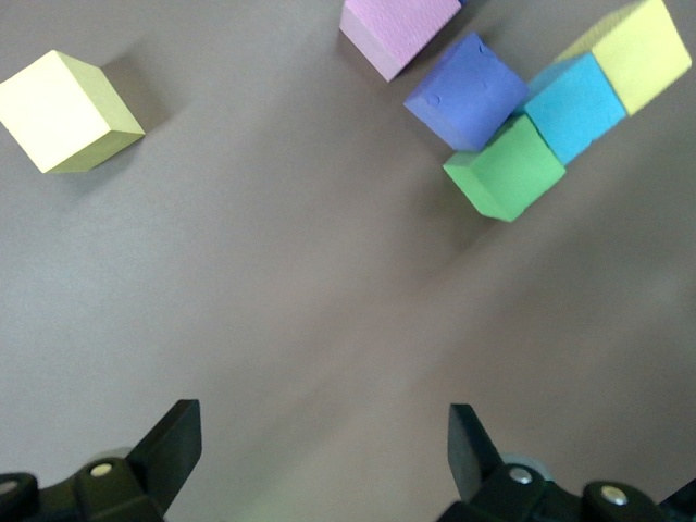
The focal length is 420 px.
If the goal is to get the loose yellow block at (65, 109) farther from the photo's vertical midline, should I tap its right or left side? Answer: right
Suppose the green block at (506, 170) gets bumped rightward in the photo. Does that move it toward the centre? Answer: no
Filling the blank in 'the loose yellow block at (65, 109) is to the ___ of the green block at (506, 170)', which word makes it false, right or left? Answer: right
